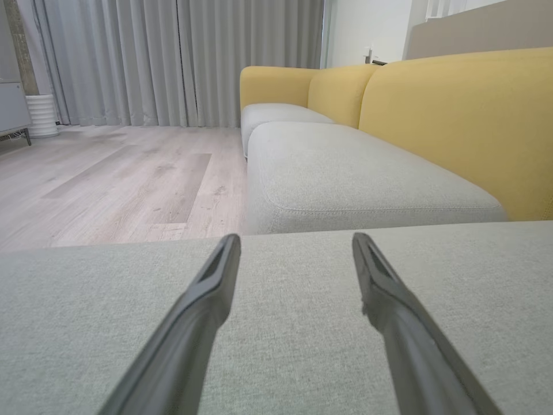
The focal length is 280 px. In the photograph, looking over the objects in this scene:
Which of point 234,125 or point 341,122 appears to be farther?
point 234,125

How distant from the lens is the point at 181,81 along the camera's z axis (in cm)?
326.2

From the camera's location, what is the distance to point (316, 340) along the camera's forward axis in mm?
191

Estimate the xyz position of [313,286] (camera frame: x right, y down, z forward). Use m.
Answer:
(0.033, 0.070, 0.247)

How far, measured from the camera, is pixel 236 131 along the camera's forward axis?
10.508 ft

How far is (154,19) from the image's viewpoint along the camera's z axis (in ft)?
9.871

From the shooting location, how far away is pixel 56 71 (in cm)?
307.2

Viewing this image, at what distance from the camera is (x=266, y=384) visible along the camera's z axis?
16.2 centimetres

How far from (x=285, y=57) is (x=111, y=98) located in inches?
78.83

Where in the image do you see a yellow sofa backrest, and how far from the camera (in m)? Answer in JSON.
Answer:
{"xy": [502, 127], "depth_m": 0.665}

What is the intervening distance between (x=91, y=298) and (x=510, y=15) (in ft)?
4.784

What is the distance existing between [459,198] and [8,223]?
1558mm

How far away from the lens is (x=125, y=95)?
3248 mm

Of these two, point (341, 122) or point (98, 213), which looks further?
point (341, 122)

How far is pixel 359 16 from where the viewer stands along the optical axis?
2234 mm

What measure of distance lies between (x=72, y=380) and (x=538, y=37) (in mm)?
1373

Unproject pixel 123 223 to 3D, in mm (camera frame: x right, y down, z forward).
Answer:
(-613, 67, 1159)

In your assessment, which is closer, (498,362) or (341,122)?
(498,362)
